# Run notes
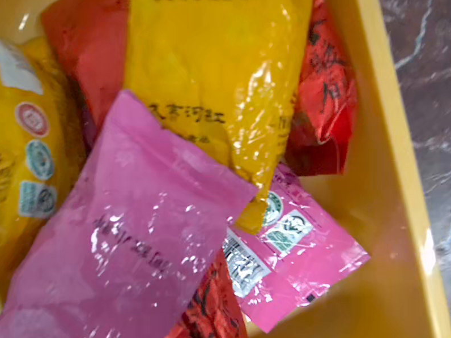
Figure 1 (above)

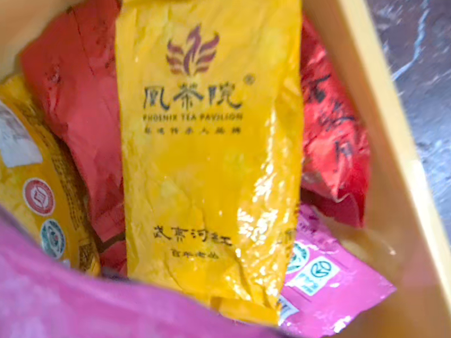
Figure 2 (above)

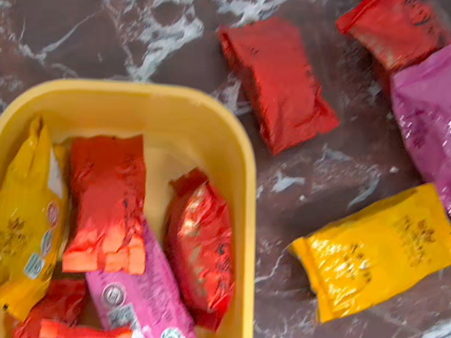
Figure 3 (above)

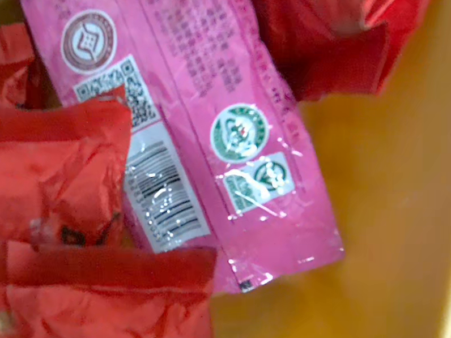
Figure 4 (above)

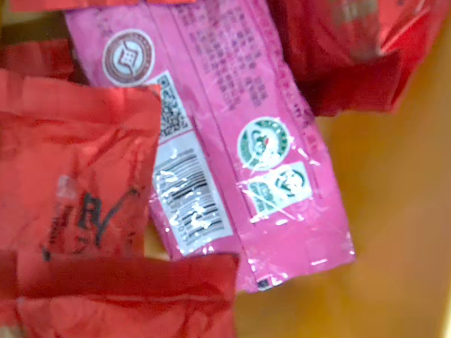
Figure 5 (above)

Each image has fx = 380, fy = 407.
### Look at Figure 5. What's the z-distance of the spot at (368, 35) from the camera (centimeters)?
Maybe 10.1 centimetres.

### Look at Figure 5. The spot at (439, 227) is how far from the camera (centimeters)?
Estimated at 10.5 centimetres.

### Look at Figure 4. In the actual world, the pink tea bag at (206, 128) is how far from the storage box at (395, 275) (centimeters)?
Best guess: 5.5 centimetres.

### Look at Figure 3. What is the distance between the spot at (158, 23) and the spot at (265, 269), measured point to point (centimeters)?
That's roughly 20.1 centimetres.

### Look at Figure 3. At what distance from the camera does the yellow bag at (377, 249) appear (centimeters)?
Maybe 29.1 centimetres.

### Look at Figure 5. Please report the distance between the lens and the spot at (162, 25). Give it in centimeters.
Depth: 11.1 centimetres.

